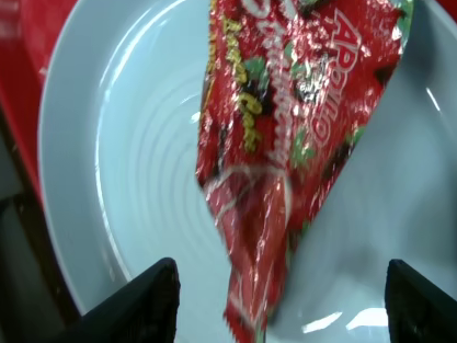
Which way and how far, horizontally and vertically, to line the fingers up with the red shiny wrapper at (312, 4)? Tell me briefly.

Slide 1 cm to the right and 7 cm up.

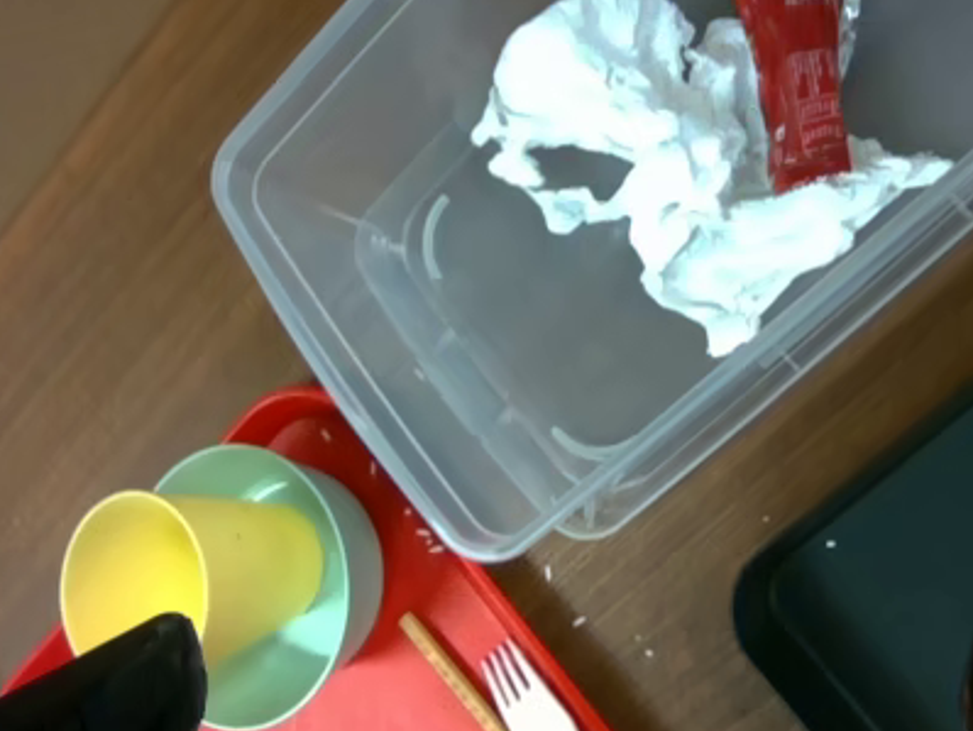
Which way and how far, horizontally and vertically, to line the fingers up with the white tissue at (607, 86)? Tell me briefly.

Slide 1 cm to the right and 4 cm up.

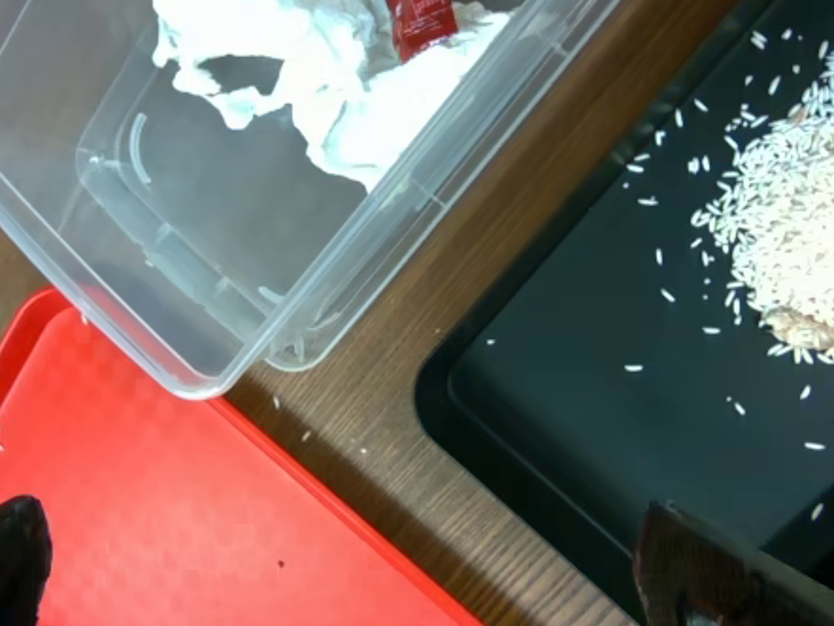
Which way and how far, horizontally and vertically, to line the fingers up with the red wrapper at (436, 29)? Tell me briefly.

Slide 4 cm to the right and 7 cm up.

